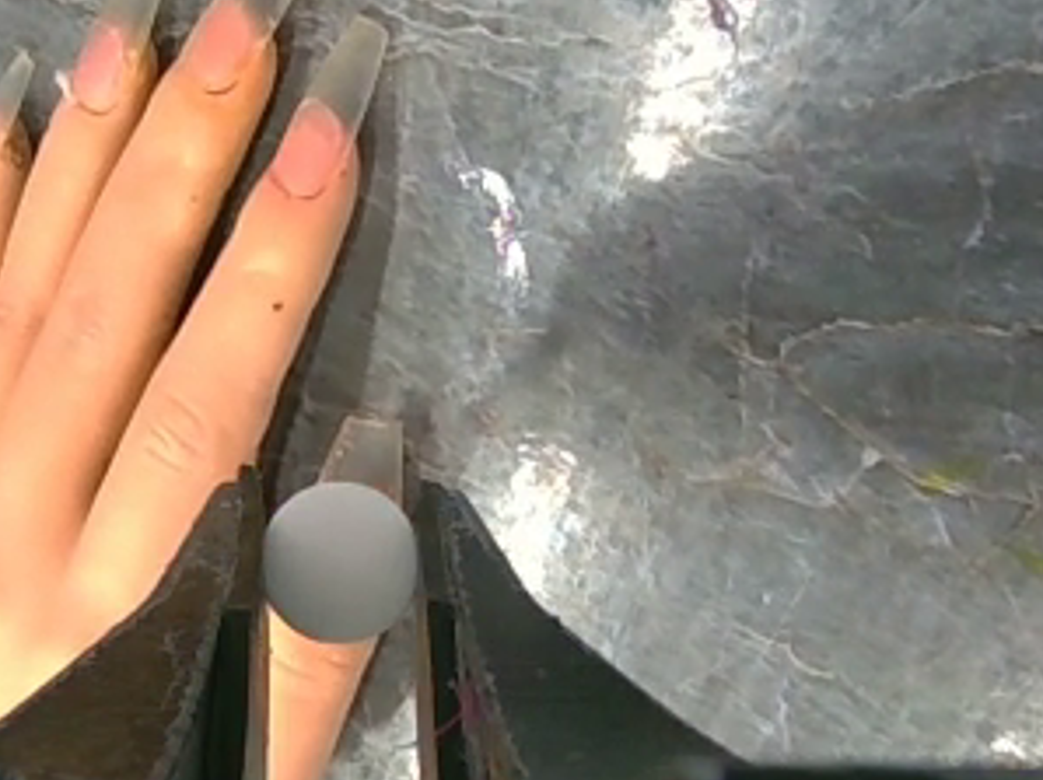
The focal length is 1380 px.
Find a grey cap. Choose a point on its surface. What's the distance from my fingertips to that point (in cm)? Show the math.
Where the fingertips would meet: pixel (350, 517), depth ≈ 14.9 cm
Grey cap: pixel (341, 540), depth ≈ 13.3 cm
Forward = object depth - fingertip depth = 13.3 - 14.9 = -1.6 cm
Right of the fingertips ≈ -0.1 cm
Down from the fingertips ≈ 0.0 cm
Straight-line distance = √(forward² + right² + down²) = √((-1.6)² + (-0.1)² + 0.0²) = 1.6 cm
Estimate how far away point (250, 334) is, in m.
0.175
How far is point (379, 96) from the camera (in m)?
0.168
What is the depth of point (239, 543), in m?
0.125
